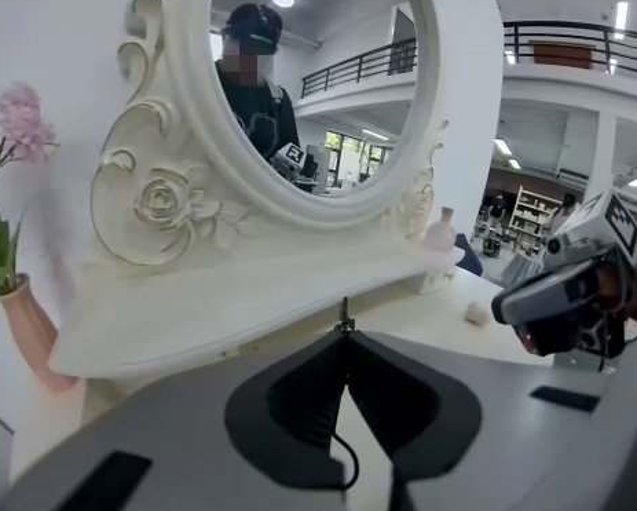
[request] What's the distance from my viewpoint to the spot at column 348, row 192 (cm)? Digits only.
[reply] 38.3
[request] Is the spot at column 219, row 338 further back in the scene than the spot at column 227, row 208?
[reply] Nope.
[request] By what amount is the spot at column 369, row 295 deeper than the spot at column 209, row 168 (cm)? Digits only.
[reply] 21.1
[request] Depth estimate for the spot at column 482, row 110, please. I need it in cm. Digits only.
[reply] 55.5
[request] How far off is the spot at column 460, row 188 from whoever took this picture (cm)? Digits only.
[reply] 63.6
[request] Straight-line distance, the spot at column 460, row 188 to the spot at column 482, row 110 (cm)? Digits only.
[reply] 35.3
